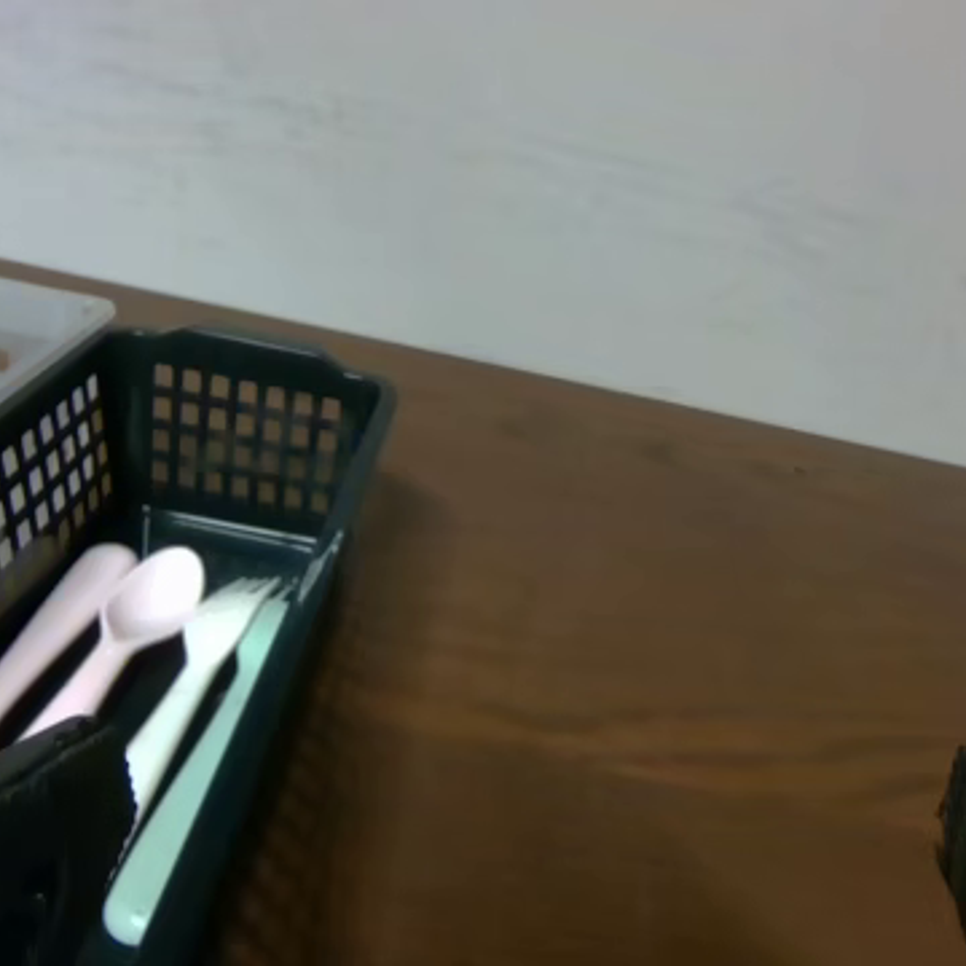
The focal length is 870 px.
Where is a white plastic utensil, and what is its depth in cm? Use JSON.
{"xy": [156, 594], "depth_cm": 32.0}
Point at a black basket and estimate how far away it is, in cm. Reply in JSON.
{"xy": [189, 438], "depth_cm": 37.3}
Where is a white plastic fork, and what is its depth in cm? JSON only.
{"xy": [218, 626], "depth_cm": 31.3}
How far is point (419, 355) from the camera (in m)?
0.602
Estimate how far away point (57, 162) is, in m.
0.560
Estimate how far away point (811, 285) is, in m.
0.577
